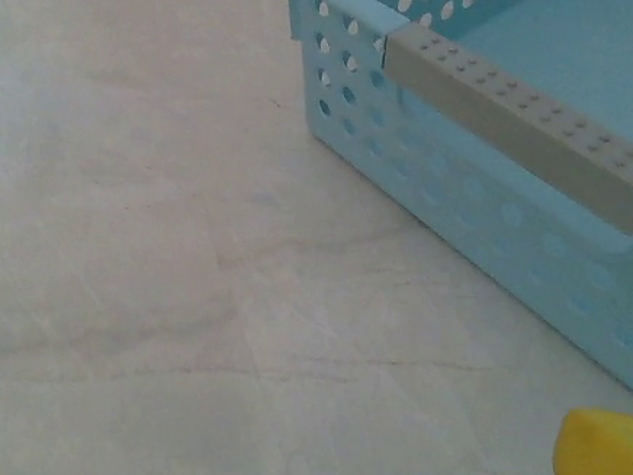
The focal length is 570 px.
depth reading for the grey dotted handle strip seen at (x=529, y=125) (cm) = 14.2
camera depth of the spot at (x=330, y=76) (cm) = 21.2
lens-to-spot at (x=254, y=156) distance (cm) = 24.8
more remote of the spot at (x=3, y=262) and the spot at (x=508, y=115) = spot at (x=3, y=262)
